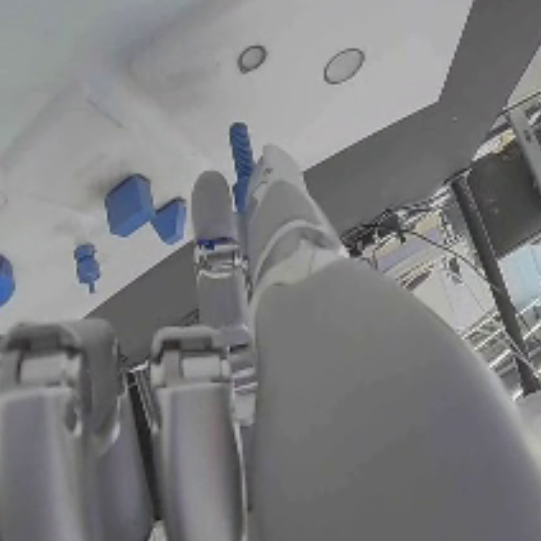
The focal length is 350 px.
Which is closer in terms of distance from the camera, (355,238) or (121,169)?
(121,169)

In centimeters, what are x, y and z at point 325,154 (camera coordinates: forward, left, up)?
(25.5, -4.0, 7.1)

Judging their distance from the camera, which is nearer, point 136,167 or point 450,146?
point 136,167

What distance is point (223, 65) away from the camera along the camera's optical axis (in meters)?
0.132

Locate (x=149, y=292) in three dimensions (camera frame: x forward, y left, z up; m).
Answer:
(0.371, 0.133, -0.018)

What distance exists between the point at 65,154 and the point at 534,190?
1439 mm

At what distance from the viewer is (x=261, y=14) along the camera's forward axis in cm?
11.6

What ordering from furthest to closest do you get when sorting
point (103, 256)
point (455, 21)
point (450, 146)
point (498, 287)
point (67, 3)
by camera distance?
1. point (498, 287)
2. point (450, 146)
3. point (103, 256)
4. point (455, 21)
5. point (67, 3)

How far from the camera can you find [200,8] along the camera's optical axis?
105 mm

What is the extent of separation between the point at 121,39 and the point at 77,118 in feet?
0.109

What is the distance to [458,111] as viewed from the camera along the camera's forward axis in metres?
0.287

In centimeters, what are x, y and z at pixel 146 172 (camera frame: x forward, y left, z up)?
(17.1, 6.4, 4.0)

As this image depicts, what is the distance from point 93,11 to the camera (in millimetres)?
89

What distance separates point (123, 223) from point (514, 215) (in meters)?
1.379

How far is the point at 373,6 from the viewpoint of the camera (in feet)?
0.429

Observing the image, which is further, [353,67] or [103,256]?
[103,256]

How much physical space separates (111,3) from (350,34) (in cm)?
10.3

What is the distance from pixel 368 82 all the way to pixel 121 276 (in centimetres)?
22.8

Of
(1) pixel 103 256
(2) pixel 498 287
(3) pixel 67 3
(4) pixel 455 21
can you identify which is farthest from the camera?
(2) pixel 498 287

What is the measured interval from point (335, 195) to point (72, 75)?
29.6 centimetres

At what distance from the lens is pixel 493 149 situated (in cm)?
121.0

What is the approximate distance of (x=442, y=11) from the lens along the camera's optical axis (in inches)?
5.83

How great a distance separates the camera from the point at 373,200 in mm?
457
